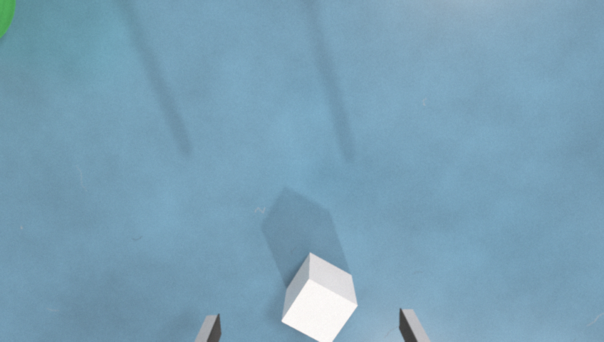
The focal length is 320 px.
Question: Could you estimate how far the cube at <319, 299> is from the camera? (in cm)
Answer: 14.9 cm

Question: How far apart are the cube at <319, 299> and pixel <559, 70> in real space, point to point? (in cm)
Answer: 15.6 cm

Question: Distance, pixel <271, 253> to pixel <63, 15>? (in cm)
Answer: 15.7 cm

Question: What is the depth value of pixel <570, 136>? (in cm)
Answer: 15.4 cm

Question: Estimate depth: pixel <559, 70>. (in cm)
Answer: 14.8 cm

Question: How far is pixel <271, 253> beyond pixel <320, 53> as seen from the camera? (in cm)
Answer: 2.4 cm

